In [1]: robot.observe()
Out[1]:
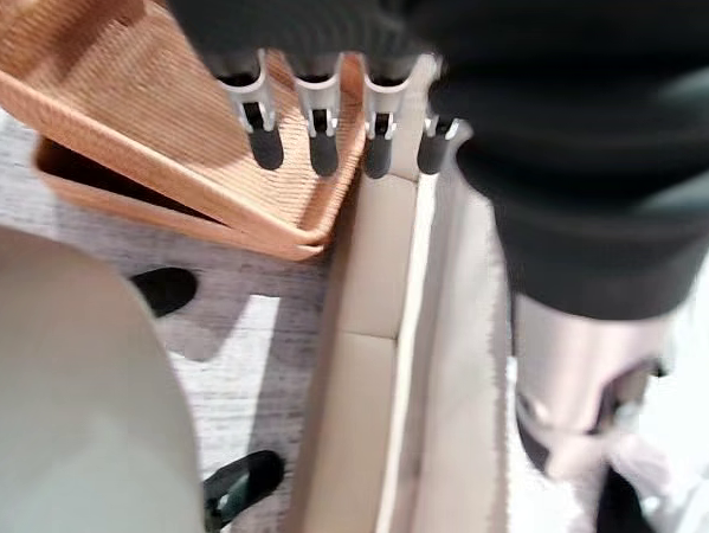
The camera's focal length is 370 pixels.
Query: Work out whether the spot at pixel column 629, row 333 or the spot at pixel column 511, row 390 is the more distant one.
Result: spot at pixel column 511, row 390
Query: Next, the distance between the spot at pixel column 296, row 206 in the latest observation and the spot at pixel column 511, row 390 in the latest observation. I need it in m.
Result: 0.347
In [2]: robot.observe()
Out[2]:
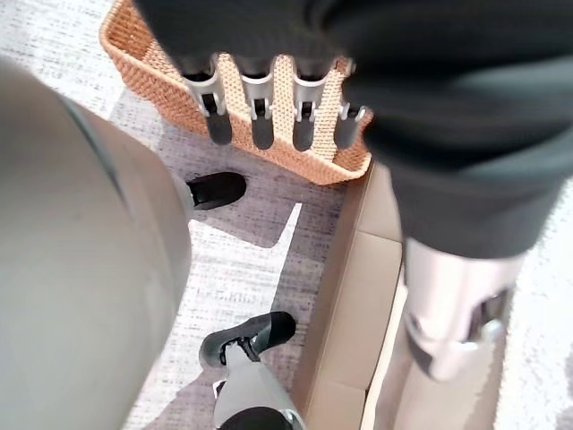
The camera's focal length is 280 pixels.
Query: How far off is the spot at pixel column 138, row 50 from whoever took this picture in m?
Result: 0.453
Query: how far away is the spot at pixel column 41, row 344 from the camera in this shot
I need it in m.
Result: 0.132
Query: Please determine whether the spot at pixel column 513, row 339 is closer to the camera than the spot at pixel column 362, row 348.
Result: yep
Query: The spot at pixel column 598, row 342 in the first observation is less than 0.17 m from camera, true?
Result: yep
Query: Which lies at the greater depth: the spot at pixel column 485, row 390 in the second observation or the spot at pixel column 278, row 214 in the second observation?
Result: spot at pixel column 278, row 214 in the second observation
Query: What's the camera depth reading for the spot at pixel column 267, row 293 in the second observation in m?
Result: 0.670
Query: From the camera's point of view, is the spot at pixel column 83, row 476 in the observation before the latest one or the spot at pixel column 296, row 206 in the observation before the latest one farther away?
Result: spot at pixel column 296, row 206 in the observation before the latest one
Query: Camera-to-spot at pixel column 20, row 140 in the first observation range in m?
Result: 0.594
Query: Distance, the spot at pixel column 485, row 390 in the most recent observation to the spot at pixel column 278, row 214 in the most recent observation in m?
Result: 0.495
